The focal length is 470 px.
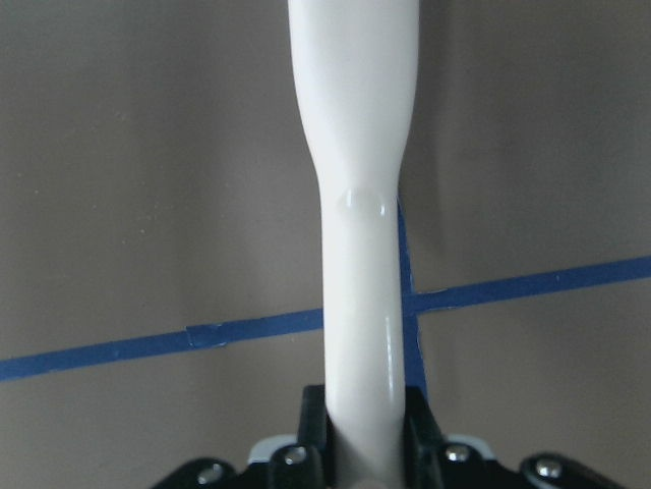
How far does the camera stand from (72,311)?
217 mm

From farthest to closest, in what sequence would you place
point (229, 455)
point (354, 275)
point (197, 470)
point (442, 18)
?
point (229, 455)
point (442, 18)
point (354, 275)
point (197, 470)

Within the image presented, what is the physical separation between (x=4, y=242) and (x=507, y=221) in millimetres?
228

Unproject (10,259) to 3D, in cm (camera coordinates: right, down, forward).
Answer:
(-14.6, 0.8, 21.4)

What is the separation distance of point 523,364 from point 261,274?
0.129 m

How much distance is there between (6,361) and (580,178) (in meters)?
0.277

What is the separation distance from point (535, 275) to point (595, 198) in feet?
0.142

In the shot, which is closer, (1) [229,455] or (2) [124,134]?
(2) [124,134]

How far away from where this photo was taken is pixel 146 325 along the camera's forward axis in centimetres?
21.8

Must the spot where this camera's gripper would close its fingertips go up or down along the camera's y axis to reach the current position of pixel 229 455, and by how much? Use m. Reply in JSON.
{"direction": "down", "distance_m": 0.044}

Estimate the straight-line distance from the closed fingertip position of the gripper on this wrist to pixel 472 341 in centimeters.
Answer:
8.2

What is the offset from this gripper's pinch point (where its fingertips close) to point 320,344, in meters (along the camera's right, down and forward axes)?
(-0.016, -0.012, 0.060)

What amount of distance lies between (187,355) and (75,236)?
0.074 meters

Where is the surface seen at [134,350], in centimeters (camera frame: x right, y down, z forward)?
(-9.2, 5.1, 22.0)

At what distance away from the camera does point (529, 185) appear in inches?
8.25

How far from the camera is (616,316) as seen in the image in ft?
0.715

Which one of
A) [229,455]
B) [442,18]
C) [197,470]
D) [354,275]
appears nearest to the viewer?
[197,470]

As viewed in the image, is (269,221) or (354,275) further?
(269,221)

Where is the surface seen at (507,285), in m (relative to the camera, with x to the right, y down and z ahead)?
(0.080, 0.020, 0.216)

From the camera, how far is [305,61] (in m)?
0.152

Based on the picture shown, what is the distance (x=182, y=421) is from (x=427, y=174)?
0.535 feet

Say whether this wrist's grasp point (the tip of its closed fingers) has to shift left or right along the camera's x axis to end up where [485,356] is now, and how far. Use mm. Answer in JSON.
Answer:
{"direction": "right", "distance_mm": 61}

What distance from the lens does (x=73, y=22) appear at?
200mm

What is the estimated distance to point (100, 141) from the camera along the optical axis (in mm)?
206

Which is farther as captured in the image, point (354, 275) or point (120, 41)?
point (120, 41)

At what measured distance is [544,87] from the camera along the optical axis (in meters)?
0.204

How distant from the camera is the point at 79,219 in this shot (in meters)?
0.211
